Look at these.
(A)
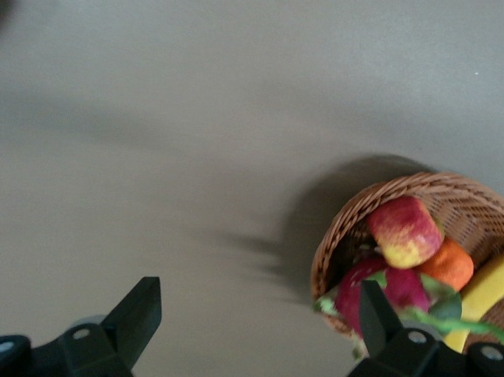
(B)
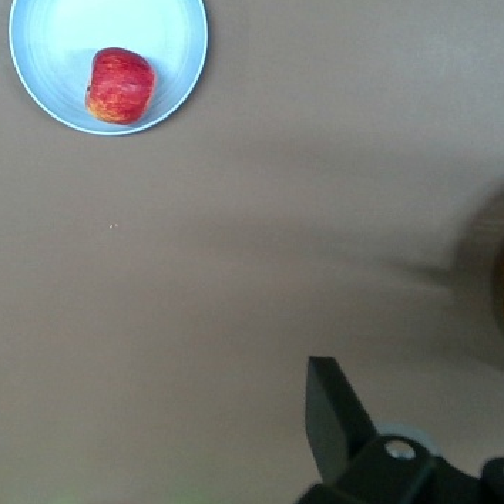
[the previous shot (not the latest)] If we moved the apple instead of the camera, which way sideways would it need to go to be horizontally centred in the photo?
Left.

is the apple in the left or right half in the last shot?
Left.

